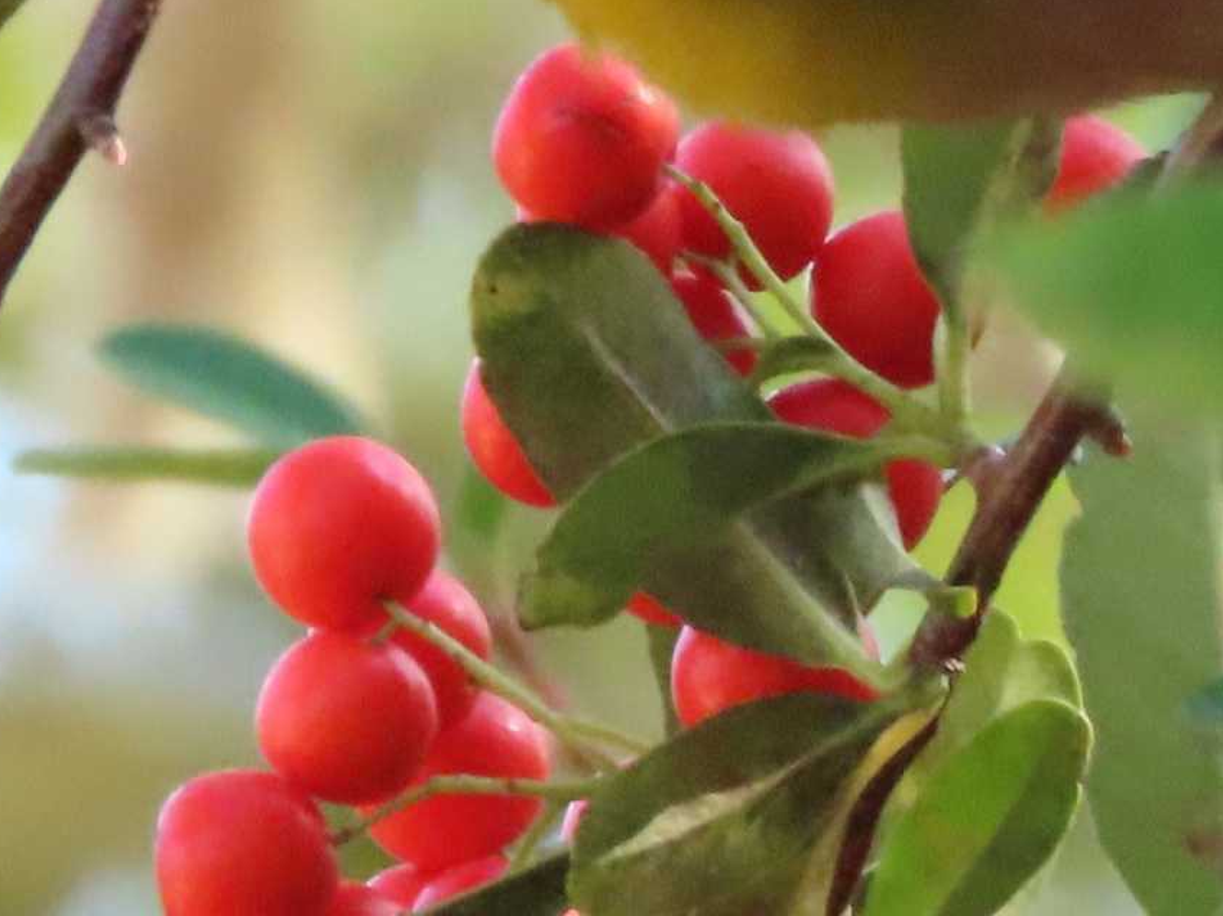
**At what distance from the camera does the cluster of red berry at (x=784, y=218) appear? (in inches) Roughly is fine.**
8 in.

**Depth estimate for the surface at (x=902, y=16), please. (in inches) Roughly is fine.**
9 in.

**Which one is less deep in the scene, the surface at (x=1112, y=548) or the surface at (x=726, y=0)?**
The surface at (x=1112, y=548).

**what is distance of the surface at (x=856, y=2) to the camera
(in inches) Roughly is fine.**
9 in.

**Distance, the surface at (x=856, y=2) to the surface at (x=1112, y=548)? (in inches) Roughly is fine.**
2 in.

